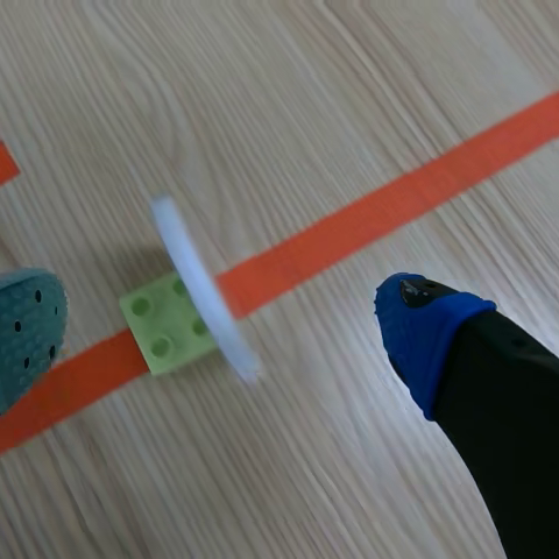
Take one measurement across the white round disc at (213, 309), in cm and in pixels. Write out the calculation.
True size ~ 8.9 cm
Edge pixels: (155, 198), (250, 378)
Apparent size = sqrt((250 - 155)**2 + (378 - 198)**2) = 204 px
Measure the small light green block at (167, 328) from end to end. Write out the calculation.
True size ~ 3.6 cm
Edge pixels: (146, 284), (185, 363)
Apparent size = sqrt((185 - 146)**2 + (363 - 284)**2) = 88 px
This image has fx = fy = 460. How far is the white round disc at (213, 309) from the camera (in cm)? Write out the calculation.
Depth = focal length * true size / apparent size = 460 * 8.9 / 204 = 20.1 cm
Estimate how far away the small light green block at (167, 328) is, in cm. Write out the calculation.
Depth = focal length * true size / apparent size = 460 * 3.6 / 88 = 18.8 cm
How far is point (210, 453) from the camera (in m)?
0.181
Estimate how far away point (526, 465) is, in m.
0.075
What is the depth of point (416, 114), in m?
0.219
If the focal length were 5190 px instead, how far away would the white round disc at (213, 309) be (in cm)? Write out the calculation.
Depth = focal length * true size / apparent size = 5190 * 8.9 / 204 = 226.4 cm
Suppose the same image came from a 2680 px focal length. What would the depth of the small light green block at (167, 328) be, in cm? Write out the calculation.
Depth = focal length * true size / apparent size = 2680 * 3.6 / 88 = 109.6 cm
